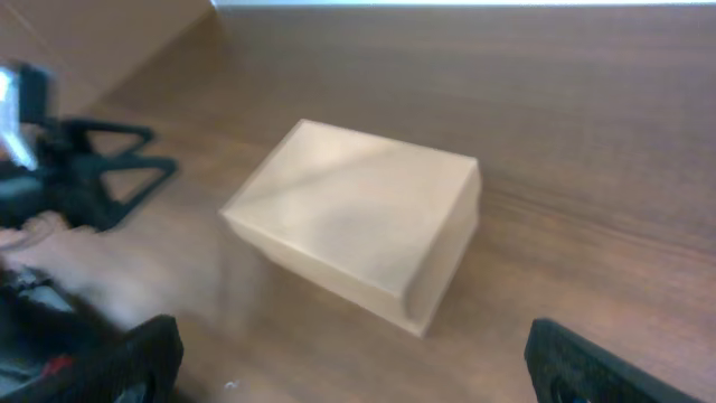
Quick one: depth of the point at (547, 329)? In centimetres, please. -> 8.6
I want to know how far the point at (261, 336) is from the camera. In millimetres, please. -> 364
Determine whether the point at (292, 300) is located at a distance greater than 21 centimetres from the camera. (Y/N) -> Y
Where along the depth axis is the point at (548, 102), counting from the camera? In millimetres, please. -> 452
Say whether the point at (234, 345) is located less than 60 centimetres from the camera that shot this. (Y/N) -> Y
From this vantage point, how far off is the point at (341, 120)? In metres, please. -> 0.545
